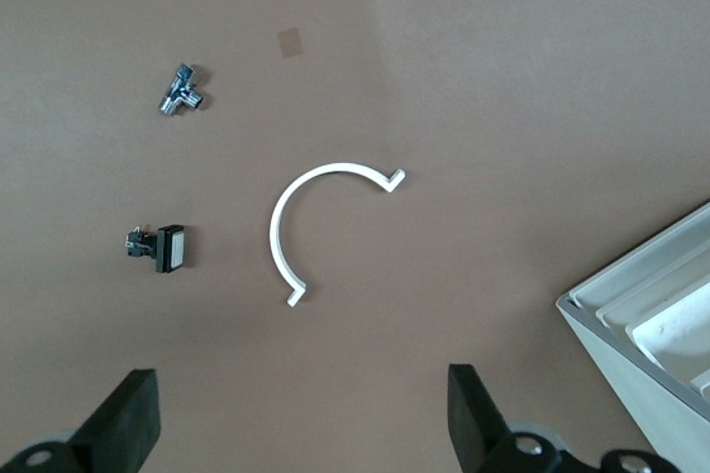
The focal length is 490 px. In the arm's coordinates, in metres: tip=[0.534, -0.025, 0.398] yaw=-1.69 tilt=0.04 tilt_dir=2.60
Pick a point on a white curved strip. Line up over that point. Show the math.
White curved strip: at (337, 167)
Spot straight below the gripper: (334, 201)
Gap right in the picture ~ 0.004 m
Gap up in the picture ~ 0.040 m
Picture right, in the arm's axes = (cos(yaw), sin(yaw)) = (cos(-1.69), sin(-1.69)) = (-0.119, -0.993)
Picture up, in the arm's axes = (-sin(yaw), cos(yaw)) = (0.993, -0.119)
Move = gap right * picture right + gap up * picture up = 0.004 * (-0.119, -0.993) + 0.040 * (0.993, -0.119) = (0.039, -0.009) m
New position = tip + move = (0.534, -0.025) + (0.039, -0.009) = (0.573, -0.034) m
Distance to move = sqrt(0.039**2 + (-0.009)**2) = 0.040 m
Lined up before moving (within 0.02 m)? 0.040 >= 0.02, so no
